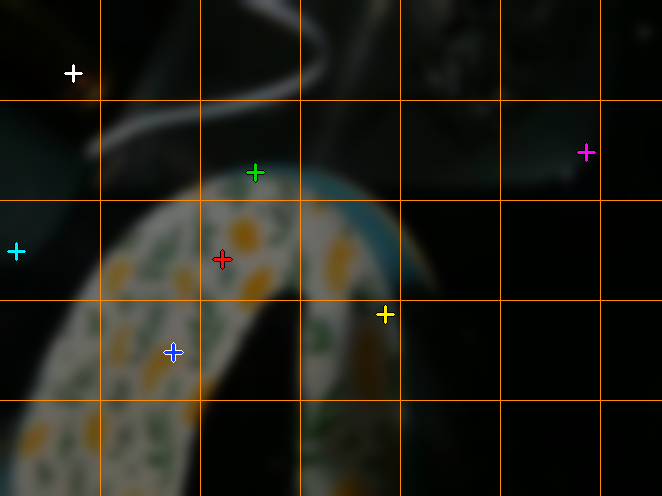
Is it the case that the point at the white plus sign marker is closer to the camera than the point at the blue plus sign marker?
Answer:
no
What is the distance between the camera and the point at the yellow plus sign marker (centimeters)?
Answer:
13
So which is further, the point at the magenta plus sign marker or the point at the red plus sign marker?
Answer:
point at the red plus sign marker
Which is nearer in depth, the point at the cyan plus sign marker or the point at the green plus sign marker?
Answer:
point at the green plus sign marker
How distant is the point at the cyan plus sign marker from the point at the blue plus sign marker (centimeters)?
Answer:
27
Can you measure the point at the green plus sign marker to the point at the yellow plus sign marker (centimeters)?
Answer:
9
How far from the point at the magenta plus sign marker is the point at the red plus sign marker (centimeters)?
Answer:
12
